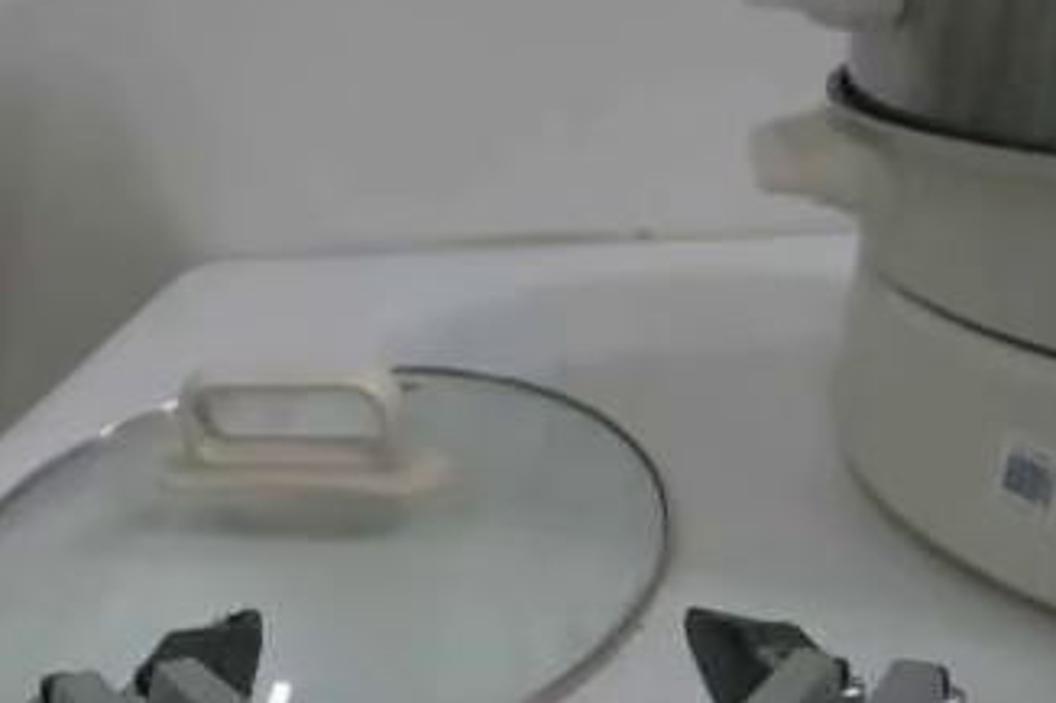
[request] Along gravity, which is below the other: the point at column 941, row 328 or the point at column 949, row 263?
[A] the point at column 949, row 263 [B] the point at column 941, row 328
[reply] [B]
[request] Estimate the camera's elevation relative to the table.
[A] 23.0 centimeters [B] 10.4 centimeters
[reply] [A]
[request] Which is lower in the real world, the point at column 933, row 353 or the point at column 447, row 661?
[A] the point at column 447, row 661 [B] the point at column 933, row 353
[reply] [A]
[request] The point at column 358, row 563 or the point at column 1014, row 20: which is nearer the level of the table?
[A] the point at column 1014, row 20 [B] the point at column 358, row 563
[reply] [B]
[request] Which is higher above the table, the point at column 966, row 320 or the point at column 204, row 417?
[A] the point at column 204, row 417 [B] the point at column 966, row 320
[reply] [B]
